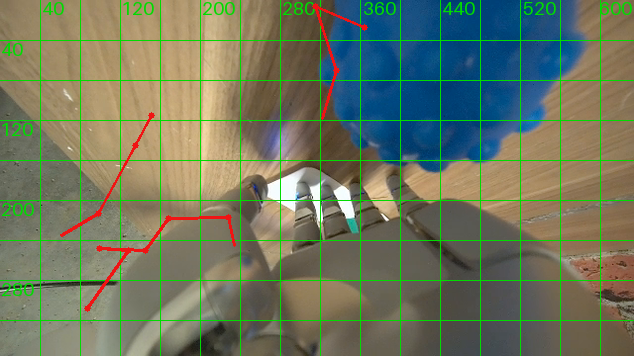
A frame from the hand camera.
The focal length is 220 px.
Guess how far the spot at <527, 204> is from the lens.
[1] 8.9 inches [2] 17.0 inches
[1]

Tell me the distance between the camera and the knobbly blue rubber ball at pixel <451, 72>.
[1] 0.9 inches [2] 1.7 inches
[2]

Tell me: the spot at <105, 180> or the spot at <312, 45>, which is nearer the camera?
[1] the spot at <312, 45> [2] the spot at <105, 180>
[1]

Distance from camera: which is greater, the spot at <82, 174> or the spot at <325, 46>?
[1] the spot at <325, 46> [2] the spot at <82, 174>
[2]

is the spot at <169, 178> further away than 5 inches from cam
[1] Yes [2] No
[1]

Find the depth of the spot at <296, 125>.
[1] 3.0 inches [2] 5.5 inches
[2]

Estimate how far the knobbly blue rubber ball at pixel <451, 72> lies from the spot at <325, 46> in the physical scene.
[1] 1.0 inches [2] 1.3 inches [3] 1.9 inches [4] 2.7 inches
[4]

